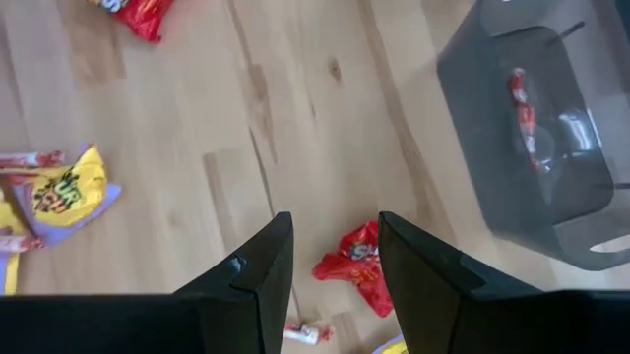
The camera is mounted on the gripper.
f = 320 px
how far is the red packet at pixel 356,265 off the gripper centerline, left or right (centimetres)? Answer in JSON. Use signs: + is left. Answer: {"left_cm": -2.2}
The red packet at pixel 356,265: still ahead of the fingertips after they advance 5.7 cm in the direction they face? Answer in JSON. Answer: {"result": true}
